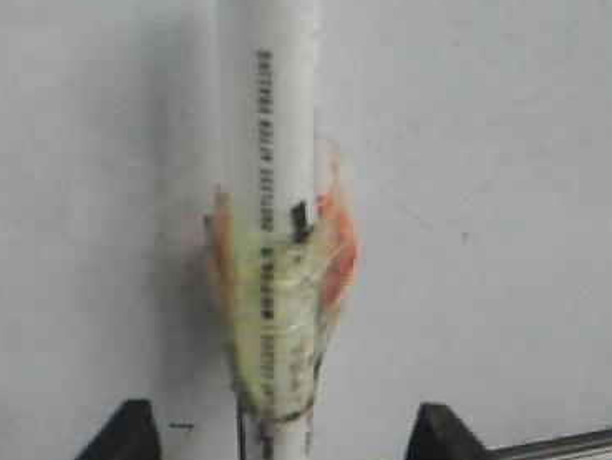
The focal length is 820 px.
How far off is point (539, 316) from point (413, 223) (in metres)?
0.05

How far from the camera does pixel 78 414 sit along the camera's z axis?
0.17 metres

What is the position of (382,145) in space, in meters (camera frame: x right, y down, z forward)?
(0.015, -0.017, 0.165)

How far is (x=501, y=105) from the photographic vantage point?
0.563 feet

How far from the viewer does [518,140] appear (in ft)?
0.58

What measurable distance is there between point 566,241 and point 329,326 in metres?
0.07

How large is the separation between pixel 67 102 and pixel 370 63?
0.06m

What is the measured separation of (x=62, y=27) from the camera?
0.420 feet

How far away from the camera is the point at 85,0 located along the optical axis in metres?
0.13

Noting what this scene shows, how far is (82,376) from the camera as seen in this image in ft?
0.54

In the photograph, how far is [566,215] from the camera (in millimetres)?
196

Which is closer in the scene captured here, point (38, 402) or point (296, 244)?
point (296, 244)

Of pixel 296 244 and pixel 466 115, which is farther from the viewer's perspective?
pixel 466 115

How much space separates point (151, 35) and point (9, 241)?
0.145 feet

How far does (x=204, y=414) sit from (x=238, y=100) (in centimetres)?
8.5

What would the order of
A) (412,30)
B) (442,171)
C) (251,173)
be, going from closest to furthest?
(251,173), (412,30), (442,171)

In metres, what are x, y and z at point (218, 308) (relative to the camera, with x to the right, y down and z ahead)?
(-0.016, 0.015, 0.153)

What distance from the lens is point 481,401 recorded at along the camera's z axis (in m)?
0.22

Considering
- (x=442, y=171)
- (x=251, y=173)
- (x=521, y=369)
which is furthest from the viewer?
(x=521, y=369)

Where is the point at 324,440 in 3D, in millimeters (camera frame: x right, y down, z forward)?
(5, 53, 205)

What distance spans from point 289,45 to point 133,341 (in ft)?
0.24

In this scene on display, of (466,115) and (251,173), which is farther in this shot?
(466,115)

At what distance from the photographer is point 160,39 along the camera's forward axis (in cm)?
13.5
